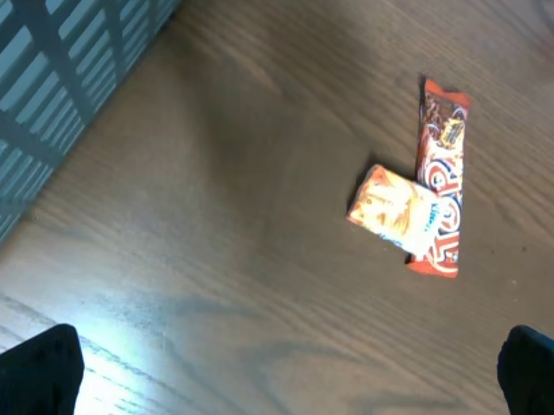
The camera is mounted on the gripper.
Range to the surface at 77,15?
19.0 cm.

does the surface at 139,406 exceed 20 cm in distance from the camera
Yep.

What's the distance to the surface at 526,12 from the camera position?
45.8 cm.

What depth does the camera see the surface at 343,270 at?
38.9 cm.

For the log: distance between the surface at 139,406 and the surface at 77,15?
28.2 cm.

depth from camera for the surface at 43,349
8.6 cm.

